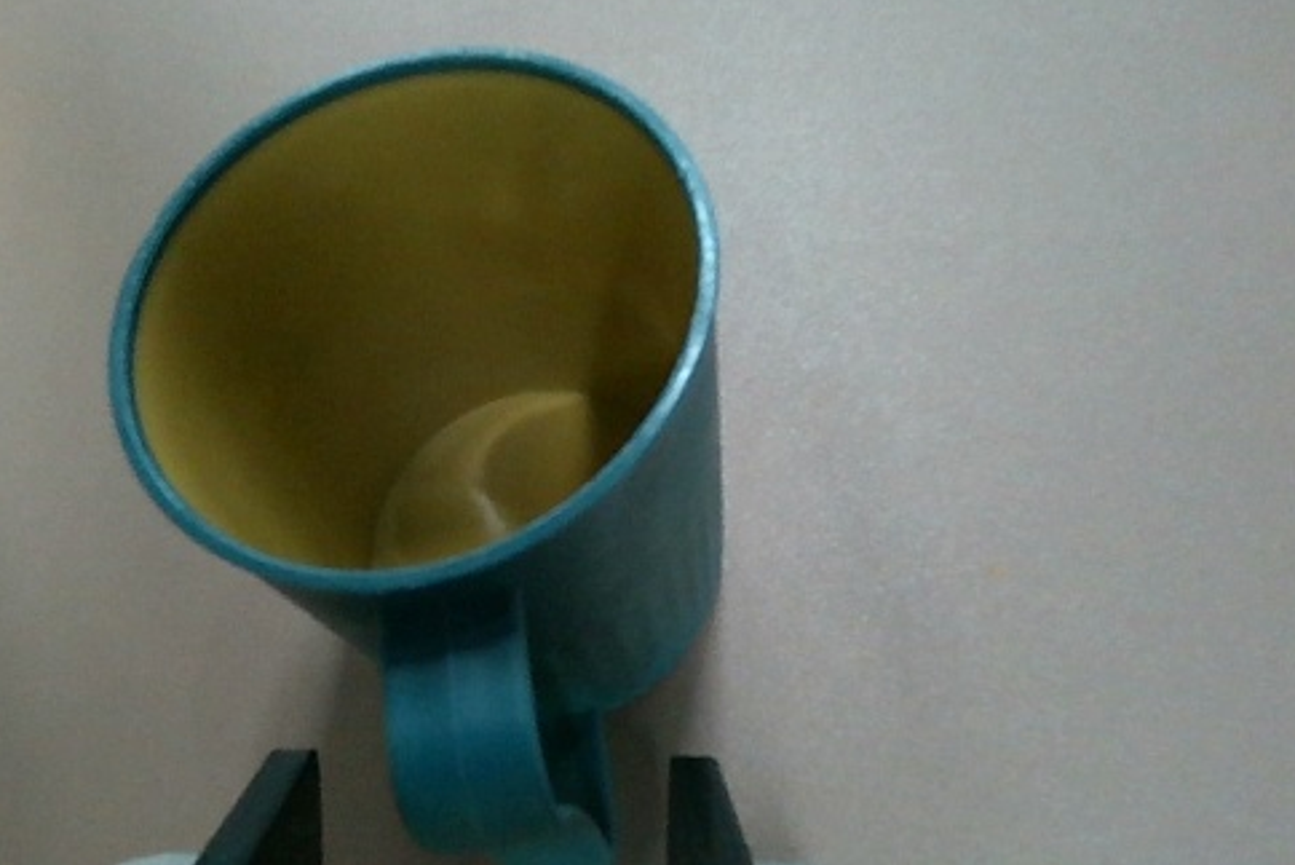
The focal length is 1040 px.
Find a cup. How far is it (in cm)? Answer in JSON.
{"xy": [416, 344], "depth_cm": 19.2}
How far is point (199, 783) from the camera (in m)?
0.21
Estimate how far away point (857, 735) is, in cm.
19.1
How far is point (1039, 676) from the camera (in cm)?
19.0
